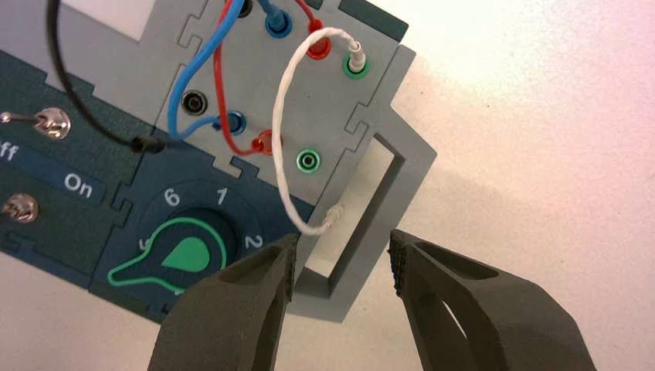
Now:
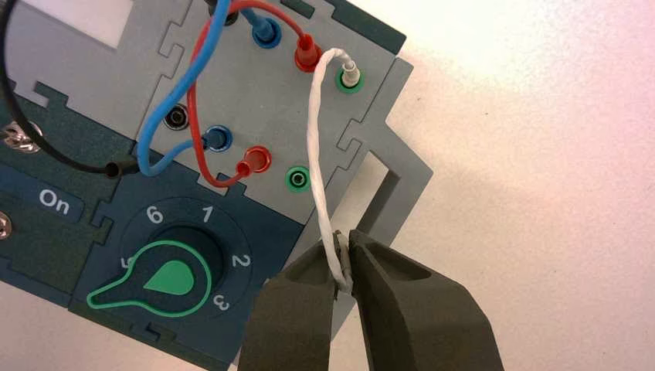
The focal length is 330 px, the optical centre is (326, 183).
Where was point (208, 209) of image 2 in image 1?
[223, 191]
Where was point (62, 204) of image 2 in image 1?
[86, 188]
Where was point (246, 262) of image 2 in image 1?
[259, 243]
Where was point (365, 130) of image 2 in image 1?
[371, 113]
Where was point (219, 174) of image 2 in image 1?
[234, 157]
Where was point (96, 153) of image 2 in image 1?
[118, 138]
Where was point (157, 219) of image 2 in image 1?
[174, 202]
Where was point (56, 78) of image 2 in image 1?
[84, 69]
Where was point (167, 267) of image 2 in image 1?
[184, 243]
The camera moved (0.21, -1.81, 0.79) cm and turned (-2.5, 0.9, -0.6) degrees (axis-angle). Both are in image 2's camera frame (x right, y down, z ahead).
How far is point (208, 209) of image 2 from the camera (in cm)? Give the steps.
Match in image 1: (223, 191)
Lens distortion: small
Corrected for the turn = (223, 191) rotated by (2.5, -0.9, 0.6) degrees = (217, 175)
Shift in y = 175 − 209 = -34 px
Pixels from centre = 175 − 183 = -8 px
Depth = (focal length × move down − pixels from centre × move ahead) / shift = (330 × (-1.81) − (-8) × 0.79) / (-34) = (-597.3 − (-6.32)) / (-34) = -590.98 / (-34) = 17.4 cm
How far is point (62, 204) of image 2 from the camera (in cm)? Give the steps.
Match in image 1: (86, 188)
Lens distortion: small
Corrected for the turn = (86, 188) rotated by (2.5, -0.9, 0.6) degrees = (78, 171)
Shift in y = 171 − 204 = -33 px
Pixels from centre = 171 − 183 = -12 px
Depth = (focal length × move down − pixels from centre × move ahead) / shift = (330 × (-1.81) − (-12) × 0.79) / (-33) = (-597.3 − (-9.48)) / (-33) = -587.82 / (-33) = 17.8 cm
